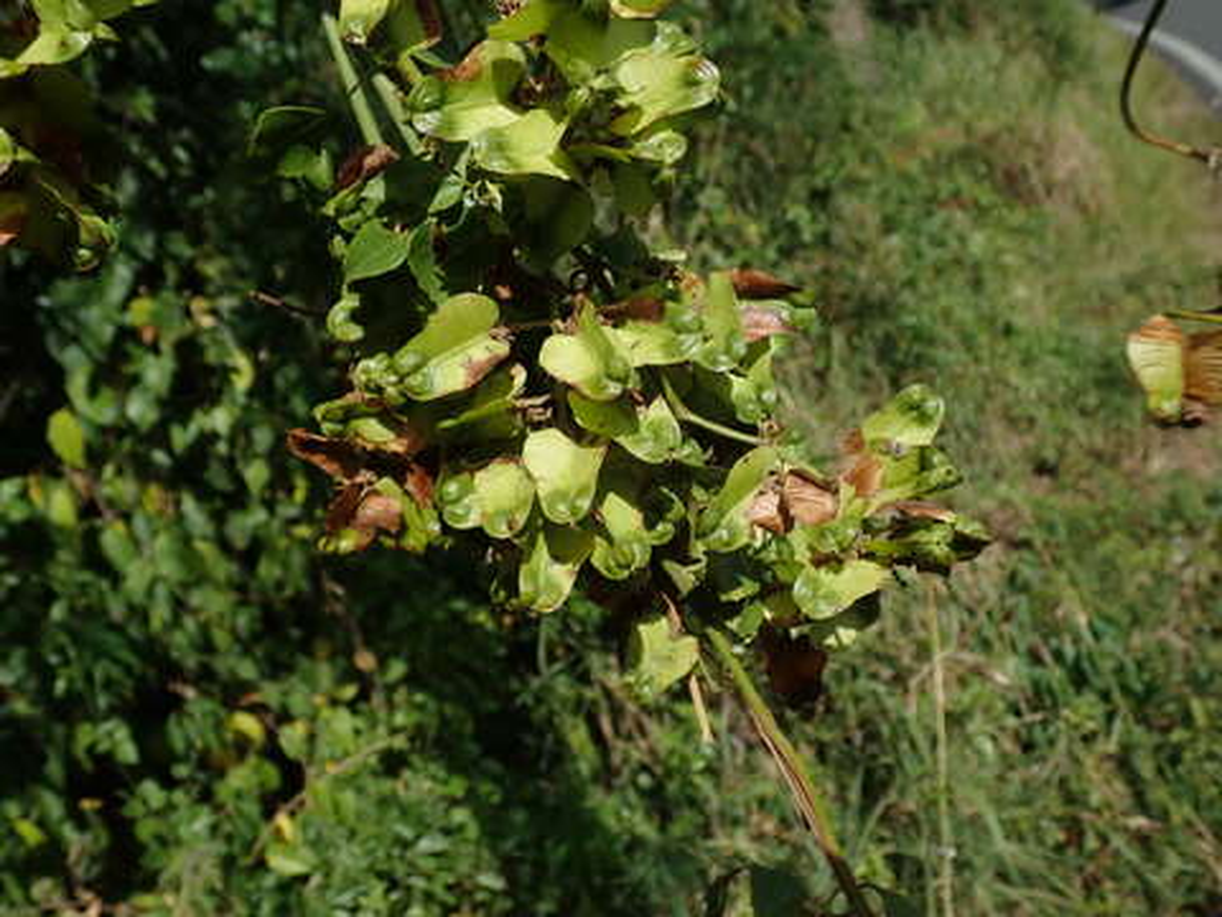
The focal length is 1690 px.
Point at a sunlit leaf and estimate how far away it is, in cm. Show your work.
Pixel: (563, 475)
Edge pixels: (546, 431), (579, 520)
Size in the image = √((579 − 546)² + (520 − 431)²) = 95 px
Physical size ≈ 2.2 cm
Distance from the camera = focal length × physical size ÷ size in the image = 1690 × 2.2 ÷ 95 = 39.1 cm
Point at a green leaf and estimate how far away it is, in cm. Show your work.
Pixel: (451, 350)
Edge pixels: (403, 390), (497, 309)
Size in the image = √((497 − 403)² + (390 − 309)²) = 124 px
Physical size ≈ 2.9 cm
Distance from the camera = focal length × physical size ÷ size in the image = 1690 × 2.9 ÷ 124 = 39.5 cm
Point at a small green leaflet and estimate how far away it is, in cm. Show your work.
Pixel: (660, 658)
Edge pixels: (642, 696), (668, 622)
Size in the image = √((668 − 642)² + (696 − 622)²) = 78 px
Physical size ≈ 1.9 cm
Distance from the camera = focal length × physical size ÷ size in the image = 1690 × 1.9 ÷ 78 = 41.2 cm
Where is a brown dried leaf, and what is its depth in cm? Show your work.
Pixel: (759, 284)
Edge pixels: (731, 278), (795, 291)
Size in the image = √((795 − 731)² + (291 − 278)²) = 65 px
Physical size ≈ 1.7 cm
Distance from the camera = focal length × physical size ÷ size in the image = 1690 × 1.7 ÷ 65 = 44.2 cm
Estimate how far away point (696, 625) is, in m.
0.425
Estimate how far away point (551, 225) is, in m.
0.387
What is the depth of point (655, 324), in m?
0.394
